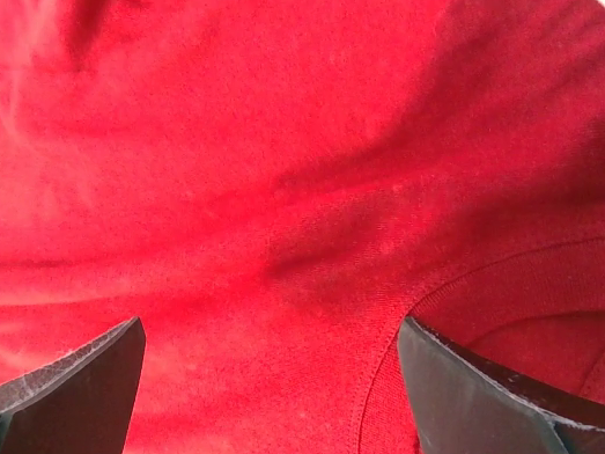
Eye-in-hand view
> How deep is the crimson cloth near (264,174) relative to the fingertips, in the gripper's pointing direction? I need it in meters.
0.056 m
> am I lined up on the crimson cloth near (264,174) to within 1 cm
no
